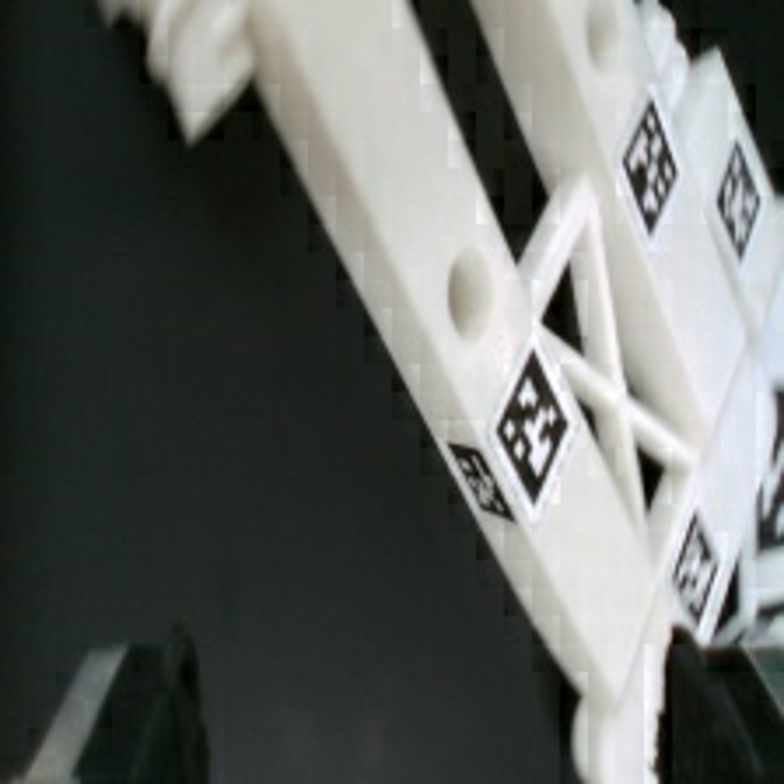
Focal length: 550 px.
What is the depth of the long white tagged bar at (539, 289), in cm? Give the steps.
Actual span ≈ 15.1 cm
Edge pixels: (403, 374), (757, 154)
Apparent span = √((757 − 403)² + (374 − 154)²) = 417 px
Distance = focal length × actual span / apparent span = 550 × 15.1 / 417 = 19.9 cm
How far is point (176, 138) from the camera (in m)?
0.155
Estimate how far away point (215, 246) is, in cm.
15.9
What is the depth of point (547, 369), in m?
0.173
